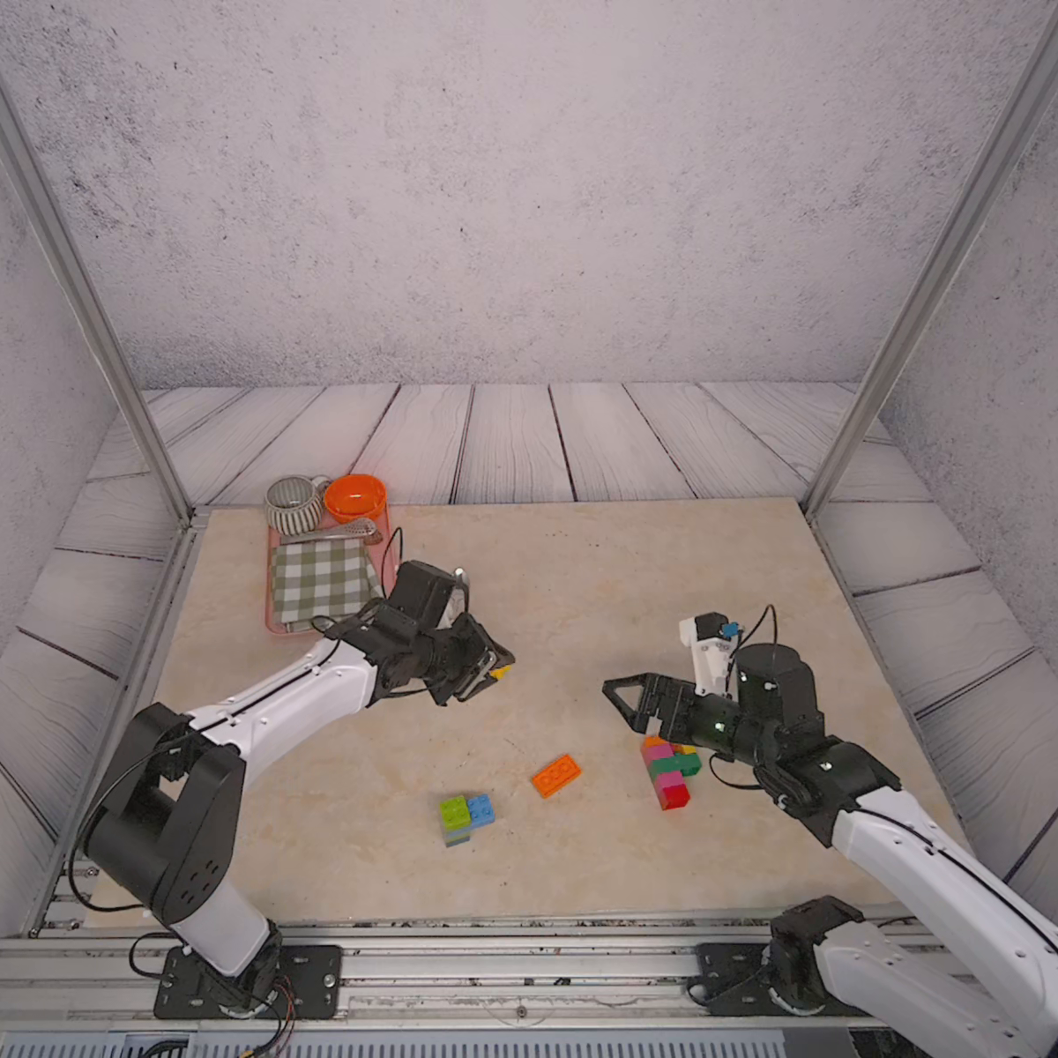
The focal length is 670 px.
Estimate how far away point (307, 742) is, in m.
0.56
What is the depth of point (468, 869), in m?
0.83
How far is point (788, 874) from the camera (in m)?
0.83
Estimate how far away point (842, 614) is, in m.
1.08
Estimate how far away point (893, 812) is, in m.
0.53
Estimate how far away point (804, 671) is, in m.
0.60
